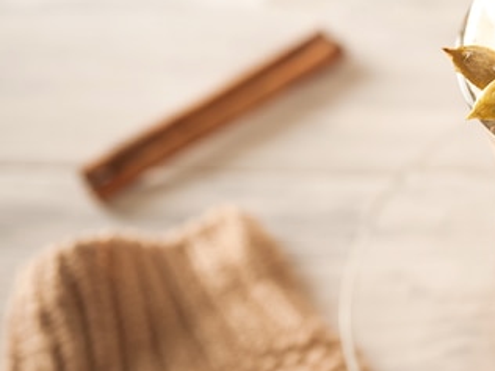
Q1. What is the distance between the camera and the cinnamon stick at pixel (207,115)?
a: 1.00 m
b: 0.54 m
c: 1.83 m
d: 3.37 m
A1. b

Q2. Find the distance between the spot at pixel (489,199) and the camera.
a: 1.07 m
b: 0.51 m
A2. b

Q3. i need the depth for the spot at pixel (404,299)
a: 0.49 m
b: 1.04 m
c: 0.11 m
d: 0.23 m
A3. a

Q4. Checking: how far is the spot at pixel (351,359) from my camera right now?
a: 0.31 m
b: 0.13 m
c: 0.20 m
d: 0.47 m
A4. d

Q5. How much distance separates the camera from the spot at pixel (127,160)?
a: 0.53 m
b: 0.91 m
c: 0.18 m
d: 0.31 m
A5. a

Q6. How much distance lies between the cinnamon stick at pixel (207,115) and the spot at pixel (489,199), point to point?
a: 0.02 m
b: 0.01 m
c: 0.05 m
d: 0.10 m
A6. d

